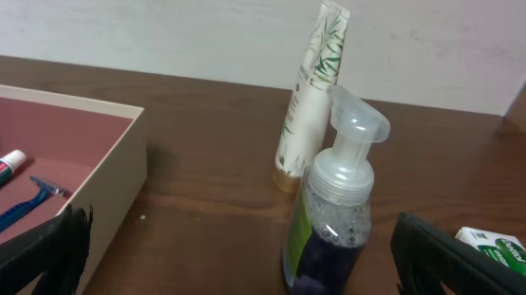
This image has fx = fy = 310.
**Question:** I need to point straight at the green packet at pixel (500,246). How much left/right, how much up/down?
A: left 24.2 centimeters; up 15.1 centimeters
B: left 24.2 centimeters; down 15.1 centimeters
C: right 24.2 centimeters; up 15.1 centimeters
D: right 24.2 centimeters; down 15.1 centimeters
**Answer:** D: right 24.2 centimeters; down 15.1 centimeters

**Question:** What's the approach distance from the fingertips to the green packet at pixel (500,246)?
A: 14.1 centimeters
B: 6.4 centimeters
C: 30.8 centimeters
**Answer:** A: 14.1 centimeters

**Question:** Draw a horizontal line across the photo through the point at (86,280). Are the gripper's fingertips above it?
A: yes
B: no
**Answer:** A: yes

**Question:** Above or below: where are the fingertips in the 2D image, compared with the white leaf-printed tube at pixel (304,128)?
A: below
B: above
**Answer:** A: below

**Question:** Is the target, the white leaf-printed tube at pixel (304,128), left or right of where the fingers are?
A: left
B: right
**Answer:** B: right

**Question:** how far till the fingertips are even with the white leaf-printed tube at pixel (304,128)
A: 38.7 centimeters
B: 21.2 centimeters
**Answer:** B: 21.2 centimeters

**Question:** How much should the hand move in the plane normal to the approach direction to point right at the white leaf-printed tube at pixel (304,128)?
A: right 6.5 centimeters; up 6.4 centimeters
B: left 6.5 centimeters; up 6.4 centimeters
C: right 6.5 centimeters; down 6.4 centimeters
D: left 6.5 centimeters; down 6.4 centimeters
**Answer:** C: right 6.5 centimeters; down 6.4 centimeters

